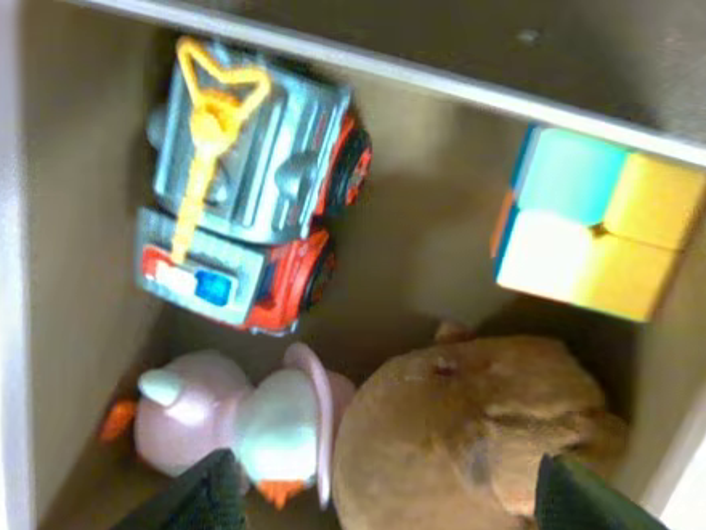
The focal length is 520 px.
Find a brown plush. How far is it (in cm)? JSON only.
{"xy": [469, 407], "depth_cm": 15.7}
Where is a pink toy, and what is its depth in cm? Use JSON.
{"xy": [204, 411], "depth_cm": 20.1}
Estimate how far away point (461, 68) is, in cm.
19.6
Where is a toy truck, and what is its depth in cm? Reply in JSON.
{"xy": [255, 130], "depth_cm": 14.2}
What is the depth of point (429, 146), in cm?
20.5
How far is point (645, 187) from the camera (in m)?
0.150
